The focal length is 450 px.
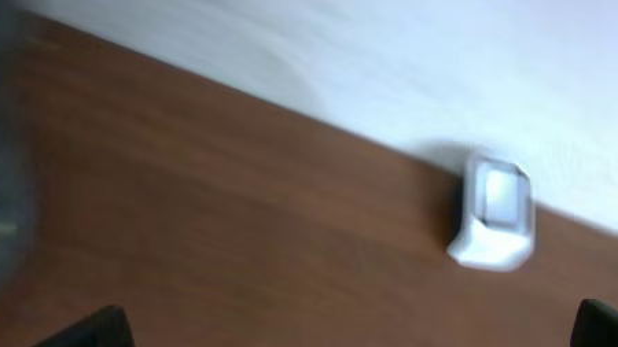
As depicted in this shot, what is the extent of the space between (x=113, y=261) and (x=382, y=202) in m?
0.318

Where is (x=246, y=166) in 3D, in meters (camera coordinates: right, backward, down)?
(-0.075, -0.561, -0.009)

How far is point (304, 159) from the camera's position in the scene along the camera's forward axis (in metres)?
0.589

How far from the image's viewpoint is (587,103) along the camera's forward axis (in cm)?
49.1

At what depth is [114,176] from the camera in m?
0.512

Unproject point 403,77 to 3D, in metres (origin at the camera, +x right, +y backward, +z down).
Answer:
(0.116, -0.536, -0.118)

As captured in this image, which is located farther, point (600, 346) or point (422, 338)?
point (422, 338)

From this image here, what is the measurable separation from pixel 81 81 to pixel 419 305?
19.13 inches

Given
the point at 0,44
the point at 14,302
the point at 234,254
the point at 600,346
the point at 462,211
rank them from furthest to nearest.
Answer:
the point at 462,211 → the point at 234,254 → the point at 14,302 → the point at 0,44 → the point at 600,346

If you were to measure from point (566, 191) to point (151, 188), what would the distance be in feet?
1.844

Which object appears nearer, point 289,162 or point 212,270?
point 212,270

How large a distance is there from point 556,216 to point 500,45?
0.331 m

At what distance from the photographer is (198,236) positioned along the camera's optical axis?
500mm

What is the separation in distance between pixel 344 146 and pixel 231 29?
0.683 ft

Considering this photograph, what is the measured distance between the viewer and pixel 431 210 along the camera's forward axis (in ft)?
1.965

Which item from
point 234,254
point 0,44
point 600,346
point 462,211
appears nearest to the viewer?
point 600,346

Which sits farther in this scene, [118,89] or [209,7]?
[118,89]

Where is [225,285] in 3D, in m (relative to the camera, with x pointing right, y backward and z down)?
(-0.085, -0.479, 0.118)

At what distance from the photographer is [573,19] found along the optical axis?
41.9cm

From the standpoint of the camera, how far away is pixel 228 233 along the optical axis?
1.674 feet

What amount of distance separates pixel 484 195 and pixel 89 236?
441 mm

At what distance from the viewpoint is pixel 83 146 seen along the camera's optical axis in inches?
20.51

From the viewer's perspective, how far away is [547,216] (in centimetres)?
64.9
